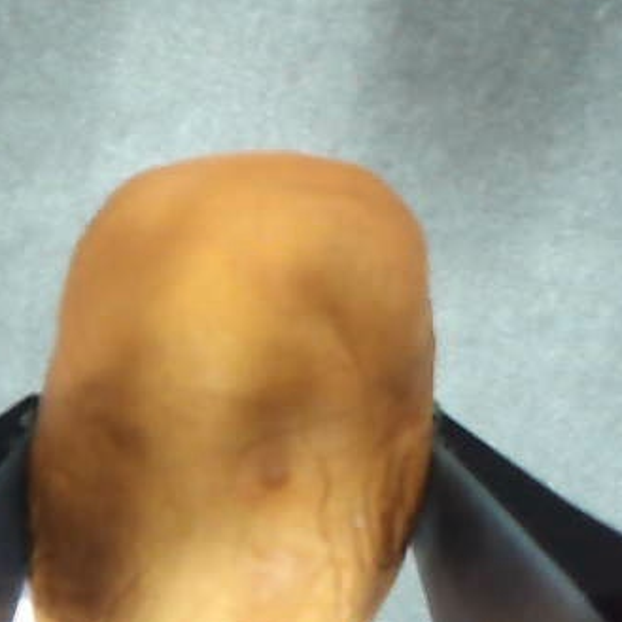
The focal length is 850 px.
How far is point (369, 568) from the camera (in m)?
0.099
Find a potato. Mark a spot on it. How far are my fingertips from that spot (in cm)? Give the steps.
Where the fingertips would meet: at (235, 417), depth ≈ 13.4 cm
Potato: at (231, 439), depth ≈ 9.2 cm
Ahead = object depth − fingertip depth = 9.2 − 13.4 = -4.2 cm
Right of the fingertips ≈ 0.0 cm
Down from the fingertips ≈ -0.6 cm
Straight-line distance = √(ahead² + right² + down²) = √((-4.2)² + 0.0² + (-0.6)²) = 4.2 cm
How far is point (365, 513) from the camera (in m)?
0.098
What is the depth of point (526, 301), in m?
0.267
